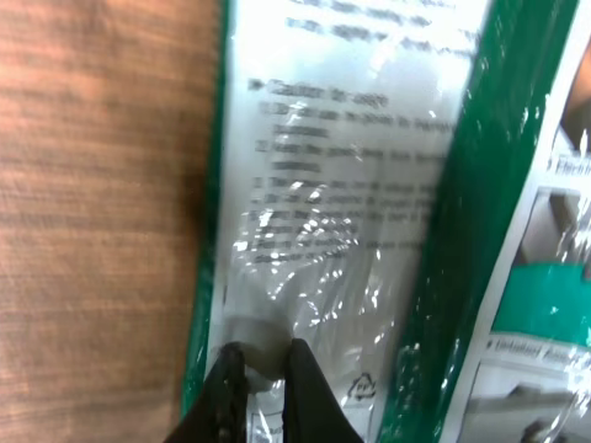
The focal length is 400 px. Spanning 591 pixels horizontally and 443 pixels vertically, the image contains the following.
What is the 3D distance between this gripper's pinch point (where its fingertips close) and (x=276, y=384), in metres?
0.007

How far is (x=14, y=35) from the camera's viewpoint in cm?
6.3

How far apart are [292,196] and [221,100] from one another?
0.025m

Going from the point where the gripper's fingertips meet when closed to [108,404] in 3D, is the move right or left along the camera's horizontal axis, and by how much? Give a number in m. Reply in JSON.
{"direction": "left", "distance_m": 0.035}

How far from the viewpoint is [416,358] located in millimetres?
107

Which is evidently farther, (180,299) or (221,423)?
(180,299)

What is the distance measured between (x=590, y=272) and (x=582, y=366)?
2.7 cm

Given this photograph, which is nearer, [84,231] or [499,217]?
[84,231]

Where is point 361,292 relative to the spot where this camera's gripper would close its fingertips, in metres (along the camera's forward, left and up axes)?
(0.002, -0.023, 0.017)

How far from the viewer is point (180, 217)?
8.4cm

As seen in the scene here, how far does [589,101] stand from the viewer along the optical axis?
0.307 feet

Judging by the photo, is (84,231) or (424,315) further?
(424,315)

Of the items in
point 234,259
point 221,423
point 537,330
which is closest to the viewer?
point 221,423

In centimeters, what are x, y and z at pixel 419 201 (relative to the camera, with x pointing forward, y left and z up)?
(9.5, -2.9, 0.5)

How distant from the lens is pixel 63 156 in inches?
2.80

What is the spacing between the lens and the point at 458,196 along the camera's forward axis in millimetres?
96

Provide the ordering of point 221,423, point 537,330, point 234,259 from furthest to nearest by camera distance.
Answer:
point 537,330 > point 234,259 > point 221,423

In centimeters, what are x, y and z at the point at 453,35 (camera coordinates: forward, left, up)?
(8.7, -3.4, 4.0)

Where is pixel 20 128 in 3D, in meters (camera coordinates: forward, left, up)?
(0.067, 0.049, 0.016)

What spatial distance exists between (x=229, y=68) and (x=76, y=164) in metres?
0.035

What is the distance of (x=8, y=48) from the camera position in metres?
0.063

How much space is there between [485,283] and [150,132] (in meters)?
0.086

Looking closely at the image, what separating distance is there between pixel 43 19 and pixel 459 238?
0.096m

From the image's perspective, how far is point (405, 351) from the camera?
0.106 metres

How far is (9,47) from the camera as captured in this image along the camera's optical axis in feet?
0.206

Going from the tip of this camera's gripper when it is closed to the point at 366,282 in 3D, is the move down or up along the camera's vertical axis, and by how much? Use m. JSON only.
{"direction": "up", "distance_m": 0.019}
